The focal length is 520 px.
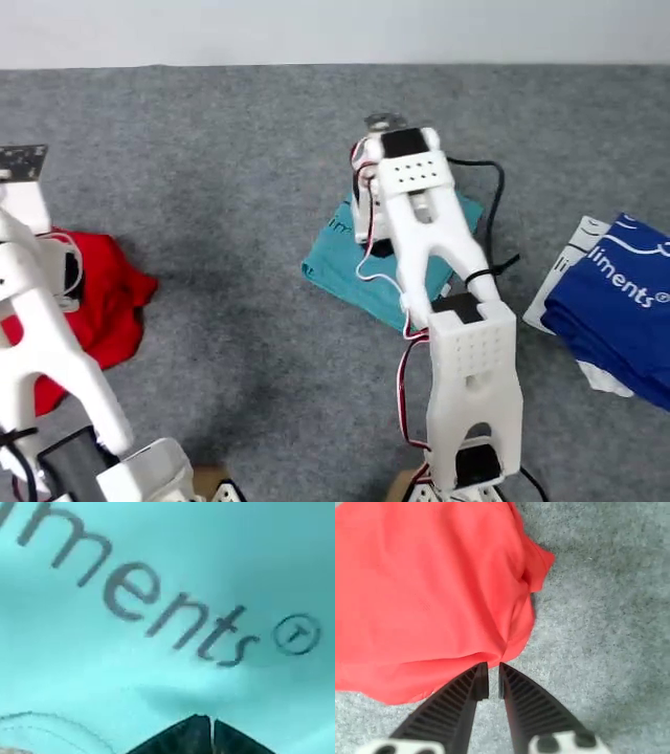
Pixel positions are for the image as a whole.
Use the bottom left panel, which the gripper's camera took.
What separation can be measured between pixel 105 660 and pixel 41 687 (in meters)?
0.02

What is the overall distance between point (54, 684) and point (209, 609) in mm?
52

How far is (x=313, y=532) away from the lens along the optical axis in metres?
0.13

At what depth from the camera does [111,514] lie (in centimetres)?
13.8

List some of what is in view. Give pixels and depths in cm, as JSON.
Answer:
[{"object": "teal shirt", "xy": [305, 544], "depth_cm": 13.1}]

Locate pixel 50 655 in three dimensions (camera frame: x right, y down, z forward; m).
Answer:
(-0.033, 0.008, 0.153)

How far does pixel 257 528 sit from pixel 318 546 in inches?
0.65

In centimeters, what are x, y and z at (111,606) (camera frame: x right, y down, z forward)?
(-1.5, -0.6, 14.4)

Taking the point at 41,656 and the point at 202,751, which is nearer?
the point at 202,751

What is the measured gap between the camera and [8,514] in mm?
144

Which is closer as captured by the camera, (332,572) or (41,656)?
(332,572)

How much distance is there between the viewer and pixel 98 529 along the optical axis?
138 millimetres

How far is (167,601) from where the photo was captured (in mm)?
141

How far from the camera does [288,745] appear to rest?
15.5 centimetres

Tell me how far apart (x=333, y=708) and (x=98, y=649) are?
7.0 cm

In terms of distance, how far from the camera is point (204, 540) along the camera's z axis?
132 mm

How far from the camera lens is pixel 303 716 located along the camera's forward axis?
15.0 cm
